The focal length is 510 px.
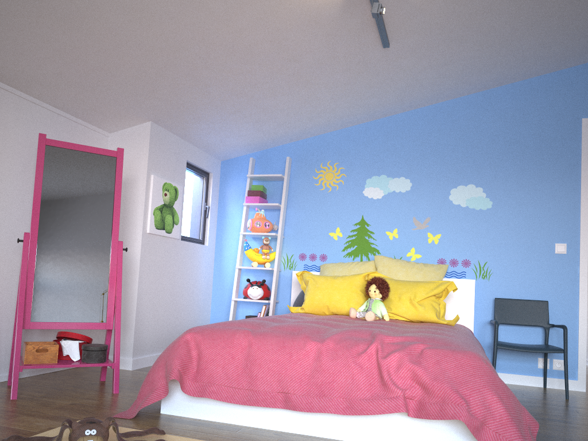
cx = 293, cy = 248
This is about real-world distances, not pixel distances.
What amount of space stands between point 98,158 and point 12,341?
3.92 feet

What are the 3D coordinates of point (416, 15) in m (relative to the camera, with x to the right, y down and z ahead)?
(0.72, -1.37, 2.99)

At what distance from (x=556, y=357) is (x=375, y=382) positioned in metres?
2.43

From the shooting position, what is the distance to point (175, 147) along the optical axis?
13.7 feet

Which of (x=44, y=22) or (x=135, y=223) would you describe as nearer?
(x=44, y=22)

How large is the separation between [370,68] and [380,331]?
1.95 meters

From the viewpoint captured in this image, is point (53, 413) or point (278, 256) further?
point (278, 256)

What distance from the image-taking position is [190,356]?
98.2 inches

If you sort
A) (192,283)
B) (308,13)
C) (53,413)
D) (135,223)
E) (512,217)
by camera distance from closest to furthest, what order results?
(53,413) < (308,13) < (135,223) < (512,217) < (192,283)

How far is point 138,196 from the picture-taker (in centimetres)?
379

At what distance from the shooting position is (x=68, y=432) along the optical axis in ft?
7.01

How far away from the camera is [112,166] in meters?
3.20

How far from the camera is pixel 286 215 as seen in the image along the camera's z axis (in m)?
4.71

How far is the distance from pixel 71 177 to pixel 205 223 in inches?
70.9

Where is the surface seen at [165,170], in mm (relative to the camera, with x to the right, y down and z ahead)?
(-1017, -615, 4027)

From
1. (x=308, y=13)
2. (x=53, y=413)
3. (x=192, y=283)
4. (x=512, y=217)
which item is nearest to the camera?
(x=53, y=413)

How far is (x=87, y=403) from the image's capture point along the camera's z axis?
2.65m

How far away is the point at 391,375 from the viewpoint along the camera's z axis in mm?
2186

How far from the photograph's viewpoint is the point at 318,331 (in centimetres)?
259

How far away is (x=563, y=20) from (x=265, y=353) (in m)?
2.90

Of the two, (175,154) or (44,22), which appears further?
(175,154)

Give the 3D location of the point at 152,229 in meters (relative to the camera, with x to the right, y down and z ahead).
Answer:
(-1.07, -0.14, 3.85)

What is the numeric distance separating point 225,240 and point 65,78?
7.15ft
